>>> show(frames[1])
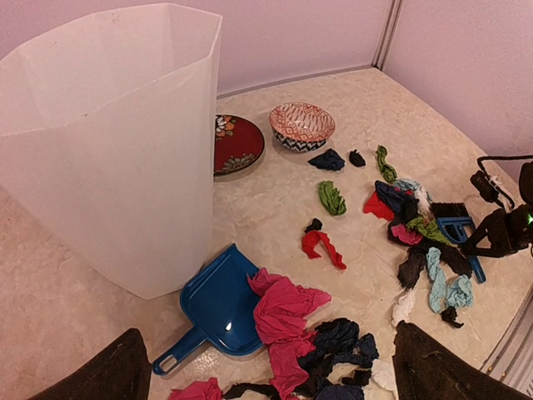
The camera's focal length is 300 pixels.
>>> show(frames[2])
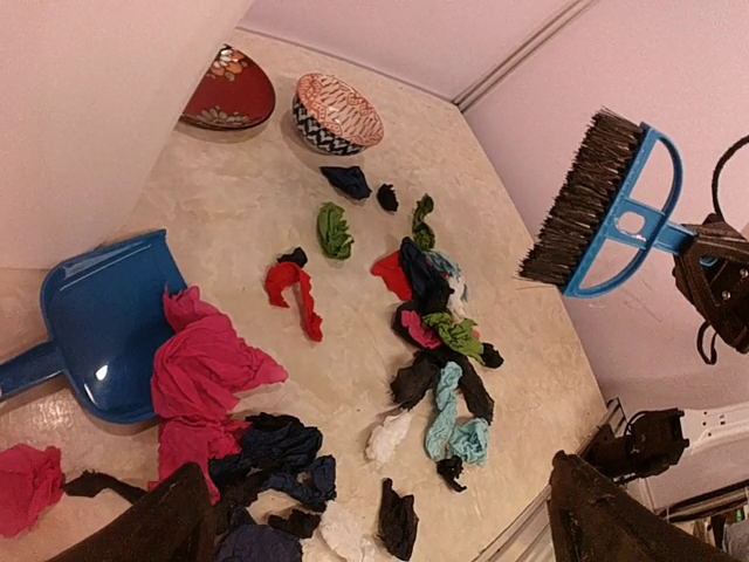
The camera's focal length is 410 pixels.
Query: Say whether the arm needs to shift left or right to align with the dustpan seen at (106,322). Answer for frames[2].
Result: Left
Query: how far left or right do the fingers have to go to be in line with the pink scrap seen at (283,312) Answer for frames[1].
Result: Right by 1.8 cm
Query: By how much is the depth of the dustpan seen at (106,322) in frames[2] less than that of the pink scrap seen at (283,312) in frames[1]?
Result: 8.8 cm
